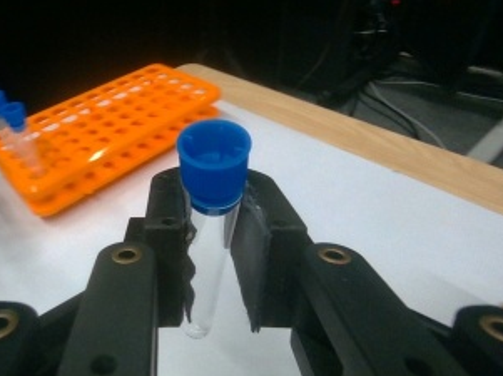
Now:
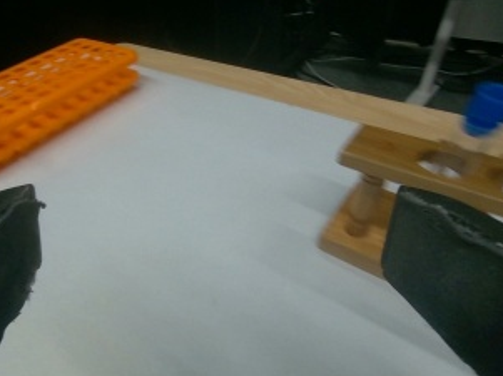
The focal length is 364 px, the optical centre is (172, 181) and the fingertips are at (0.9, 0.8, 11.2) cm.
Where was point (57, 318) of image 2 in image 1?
out of view
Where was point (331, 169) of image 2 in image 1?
[452, 269]
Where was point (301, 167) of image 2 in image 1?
[415, 260]
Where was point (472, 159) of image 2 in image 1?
out of view
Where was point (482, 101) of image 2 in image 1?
out of view
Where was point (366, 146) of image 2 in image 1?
out of view
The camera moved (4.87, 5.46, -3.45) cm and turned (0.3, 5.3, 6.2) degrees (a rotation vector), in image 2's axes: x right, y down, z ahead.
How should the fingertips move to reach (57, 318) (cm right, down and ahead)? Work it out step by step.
Match in image 1: out of view, so can't triangulate
Estimated depth ≈ 23.9 cm
Right of the camera = (x - centre x) · depth / focal length = (57 - 172) · 23.9 / 364 = -7.6 cm
Down from the camera = (y - centre y) · depth / focal length = (318 - 181) · 23.9 / 364 = 9.0 cm
Offset = (right, down, depth) - fingertips = (-7.6, 9.0, 23.9) - (0.9, 0.8, 11.2) = (-8.5, 8.2, 12.7) cm
Would closing now pinch that exact spot? no
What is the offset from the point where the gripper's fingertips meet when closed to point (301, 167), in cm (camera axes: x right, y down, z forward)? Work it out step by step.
Match in image 1: (415, 260)
Lens distortion: small
Without the rotation = (415, 260) rotated by (-0.3, -5.3, -6.2) degrees = (376, 234)
Disparity in x = 376 - 301 = 75 px
Pixels from centre = 376 - 172 = 204 px
Depth = (focal length · move right - pixels from centre · move ahead) / disparity = (364 · 4.87 - 204 · (-3.45)) / 75 = (1772.68 - (-703.8)) / 75 = 2476.48 / 75 = 33.0 cm
Right of the camera ≈ 11.8 cm
Down from the camera ≈ -1.2 cm
Offset = (right, down, depth) - fingertips = (11.8, -1.2, 33.0) - (0.9, 0.8, 11.2) = (10.9, -2.0, 21.8) cm
Would closing now pinch that exact spot? no
